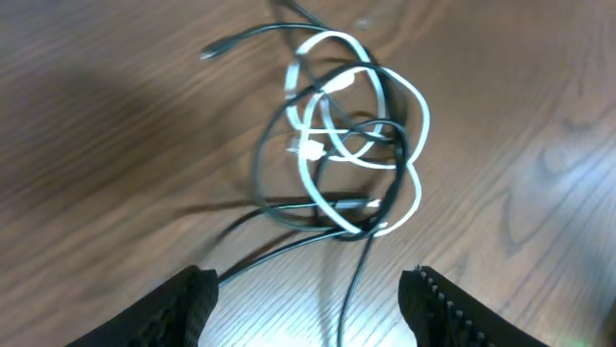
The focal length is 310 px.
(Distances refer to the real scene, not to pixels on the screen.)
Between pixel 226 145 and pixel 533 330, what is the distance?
33.0 centimetres

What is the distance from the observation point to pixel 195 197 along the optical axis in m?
0.23

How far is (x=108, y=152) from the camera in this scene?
220 millimetres

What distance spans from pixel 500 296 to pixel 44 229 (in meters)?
0.37

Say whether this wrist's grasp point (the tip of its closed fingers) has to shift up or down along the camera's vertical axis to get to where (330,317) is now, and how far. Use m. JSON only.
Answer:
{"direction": "down", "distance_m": 0.078}

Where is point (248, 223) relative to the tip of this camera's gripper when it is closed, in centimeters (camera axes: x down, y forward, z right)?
(0.4, 14.3, -4.6)

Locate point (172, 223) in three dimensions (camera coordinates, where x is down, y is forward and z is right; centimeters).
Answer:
(3.5, 22.4, -9.9)

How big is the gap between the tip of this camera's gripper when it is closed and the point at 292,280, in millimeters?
153

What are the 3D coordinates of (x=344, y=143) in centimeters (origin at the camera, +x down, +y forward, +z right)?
(-2.7, 27.4, 3.0)

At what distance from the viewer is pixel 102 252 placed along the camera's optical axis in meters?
0.21

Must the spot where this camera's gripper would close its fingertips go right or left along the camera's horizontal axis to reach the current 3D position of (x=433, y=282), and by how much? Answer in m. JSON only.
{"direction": "right", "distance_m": 0.034}

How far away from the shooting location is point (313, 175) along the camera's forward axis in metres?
0.26

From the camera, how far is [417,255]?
10.77 inches

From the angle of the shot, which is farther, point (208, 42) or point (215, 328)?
point (208, 42)

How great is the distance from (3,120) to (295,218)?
0.21 metres

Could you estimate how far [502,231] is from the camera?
30.5cm

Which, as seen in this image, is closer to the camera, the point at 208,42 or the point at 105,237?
the point at 105,237

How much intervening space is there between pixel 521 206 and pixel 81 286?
38.5 cm

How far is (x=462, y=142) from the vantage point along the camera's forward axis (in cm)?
31.1

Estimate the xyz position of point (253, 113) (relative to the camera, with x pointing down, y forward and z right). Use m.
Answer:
(-0.050, 0.256, -0.046)

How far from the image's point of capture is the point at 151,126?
0.23 metres

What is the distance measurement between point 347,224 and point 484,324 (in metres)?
0.19

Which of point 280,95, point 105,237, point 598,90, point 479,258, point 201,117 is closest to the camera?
point 105,237

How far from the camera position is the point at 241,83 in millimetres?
258

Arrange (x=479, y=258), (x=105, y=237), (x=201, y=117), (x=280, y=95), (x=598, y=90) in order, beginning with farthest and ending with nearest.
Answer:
(x=598, y=90)
(x=479, y=258)
(x=280, y=95)
(x=201, y=117)
(x=105, y=237)

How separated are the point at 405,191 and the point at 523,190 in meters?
0.14

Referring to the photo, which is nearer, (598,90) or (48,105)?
(48,105)
